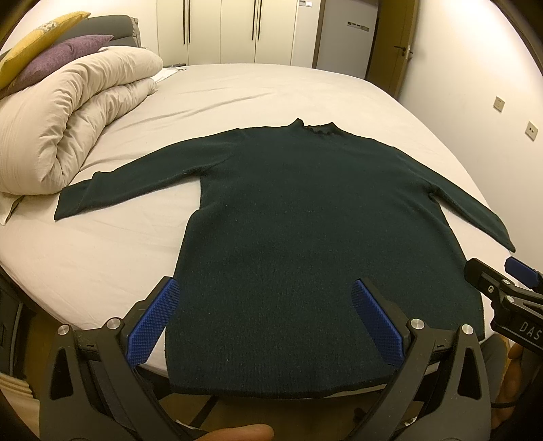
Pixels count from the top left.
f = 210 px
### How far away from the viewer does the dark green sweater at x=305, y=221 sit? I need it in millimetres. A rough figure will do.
338 mm

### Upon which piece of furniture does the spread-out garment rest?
On the bed.

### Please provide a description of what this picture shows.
A dark green long-sleeved top is spread out on a bed with pale bedding, with a rolled beige quilt and cushions to the left and a black gripper with blue pads in the foreground.

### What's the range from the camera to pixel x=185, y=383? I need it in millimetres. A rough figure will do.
163 mm

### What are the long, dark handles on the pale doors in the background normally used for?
They are normally used for pulling the doors open and closed.

